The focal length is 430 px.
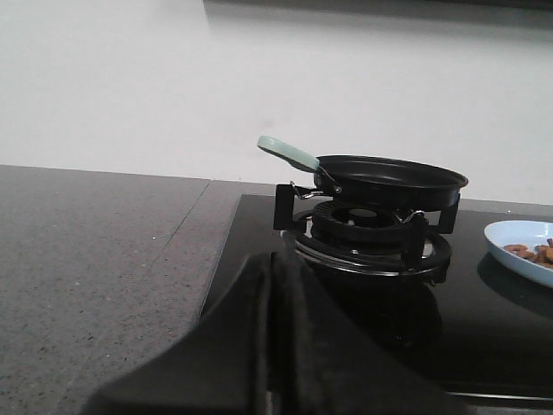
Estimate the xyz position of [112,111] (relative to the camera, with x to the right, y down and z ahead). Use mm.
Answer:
(-271, -159, 719)

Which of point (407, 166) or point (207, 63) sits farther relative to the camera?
point (207, 63)

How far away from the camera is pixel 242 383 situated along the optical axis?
60 millimetres

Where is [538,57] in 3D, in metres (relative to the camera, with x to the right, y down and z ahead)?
(0.419, -0.240, 0.687)

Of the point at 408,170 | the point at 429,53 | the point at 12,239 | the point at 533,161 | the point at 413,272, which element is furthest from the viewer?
the point at 533,161

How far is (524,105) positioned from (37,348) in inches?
29.52

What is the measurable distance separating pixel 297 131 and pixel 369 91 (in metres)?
0.135

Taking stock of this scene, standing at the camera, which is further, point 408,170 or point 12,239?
point 408,170

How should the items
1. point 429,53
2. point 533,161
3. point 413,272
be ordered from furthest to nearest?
point 533,161, point 429,53, point 413,272

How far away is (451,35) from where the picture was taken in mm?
678

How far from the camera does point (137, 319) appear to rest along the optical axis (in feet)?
1.056

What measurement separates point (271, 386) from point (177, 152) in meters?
0.692

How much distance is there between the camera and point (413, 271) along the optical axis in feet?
1.343

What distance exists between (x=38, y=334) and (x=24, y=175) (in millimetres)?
497

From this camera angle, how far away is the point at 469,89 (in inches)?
27.72

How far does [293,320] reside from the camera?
88 millimetres

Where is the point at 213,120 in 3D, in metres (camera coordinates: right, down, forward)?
(-0.106, -0.146, 0.724)

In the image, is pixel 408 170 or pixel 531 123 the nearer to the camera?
pixel 408 170

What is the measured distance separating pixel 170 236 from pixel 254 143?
29.7cm

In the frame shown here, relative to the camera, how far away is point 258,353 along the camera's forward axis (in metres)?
0.074

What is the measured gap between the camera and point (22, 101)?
71.4cm

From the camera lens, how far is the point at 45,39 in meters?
0.682

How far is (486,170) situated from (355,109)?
0.252 meters
